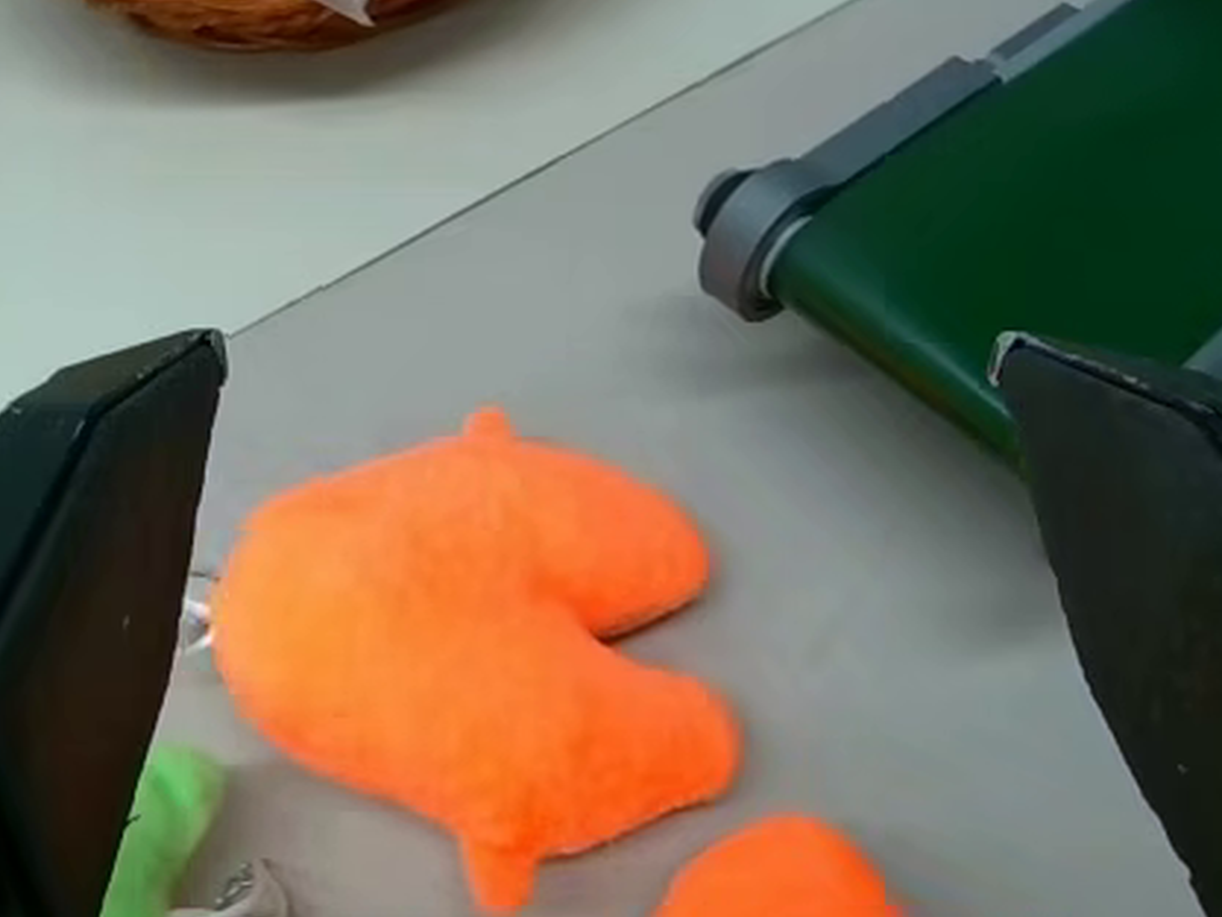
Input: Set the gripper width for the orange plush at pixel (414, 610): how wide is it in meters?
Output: 0.098 metres
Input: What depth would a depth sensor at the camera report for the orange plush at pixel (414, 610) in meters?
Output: 0.227 metres
